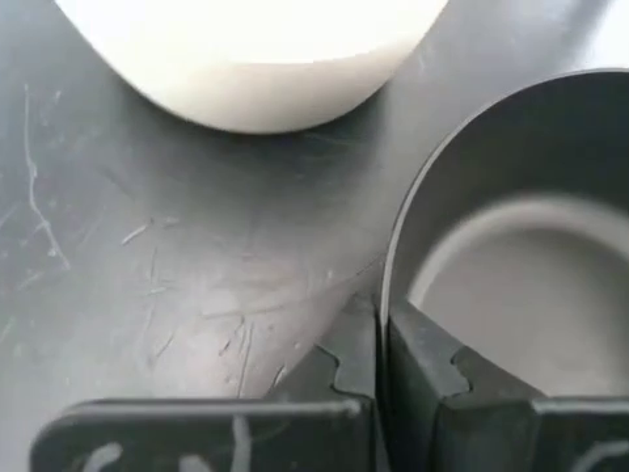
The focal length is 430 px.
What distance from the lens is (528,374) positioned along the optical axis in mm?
139

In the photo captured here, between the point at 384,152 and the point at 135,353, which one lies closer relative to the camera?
the point at 135,353

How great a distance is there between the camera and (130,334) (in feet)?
0.490

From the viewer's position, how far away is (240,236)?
0.554 feet

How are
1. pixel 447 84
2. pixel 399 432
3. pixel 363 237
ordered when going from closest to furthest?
pixel 399 432 < pixel 363 237 < pixel 447 84

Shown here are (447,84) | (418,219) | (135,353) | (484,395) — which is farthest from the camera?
(447,84)

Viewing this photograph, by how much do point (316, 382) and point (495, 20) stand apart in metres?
0.259

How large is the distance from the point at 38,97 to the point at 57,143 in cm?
2.5

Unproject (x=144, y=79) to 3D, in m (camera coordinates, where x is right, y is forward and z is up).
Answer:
(-0.057, 0.147, 0.053)

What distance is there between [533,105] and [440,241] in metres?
0.051

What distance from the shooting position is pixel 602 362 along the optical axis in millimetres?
141

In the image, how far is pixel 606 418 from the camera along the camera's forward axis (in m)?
0.034

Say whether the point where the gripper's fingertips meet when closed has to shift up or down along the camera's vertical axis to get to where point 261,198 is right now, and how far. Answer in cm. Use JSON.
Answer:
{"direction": "up", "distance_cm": 3.5}

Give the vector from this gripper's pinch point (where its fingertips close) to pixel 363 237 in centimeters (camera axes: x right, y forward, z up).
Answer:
(0.4, 6.7, 1.9)

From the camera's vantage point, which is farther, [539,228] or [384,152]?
[384,152]

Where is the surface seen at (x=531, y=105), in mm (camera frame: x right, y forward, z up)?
(65, 123, 39)

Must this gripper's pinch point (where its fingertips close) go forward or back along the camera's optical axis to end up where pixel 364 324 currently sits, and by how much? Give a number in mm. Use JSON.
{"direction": "back", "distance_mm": 25}

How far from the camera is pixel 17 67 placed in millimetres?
189

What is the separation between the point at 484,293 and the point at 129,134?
0.508 ft

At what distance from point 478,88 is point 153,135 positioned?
163 mm

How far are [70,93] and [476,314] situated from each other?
0.616 ft

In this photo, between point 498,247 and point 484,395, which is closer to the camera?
point 484,395

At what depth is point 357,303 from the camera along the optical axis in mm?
96

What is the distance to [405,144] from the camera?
0.198 m

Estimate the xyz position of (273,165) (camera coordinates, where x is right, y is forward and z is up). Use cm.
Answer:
(-1.7, 18.3, 3.0)

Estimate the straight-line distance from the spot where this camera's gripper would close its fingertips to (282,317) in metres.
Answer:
0.058

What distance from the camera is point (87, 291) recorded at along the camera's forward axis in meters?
0.153
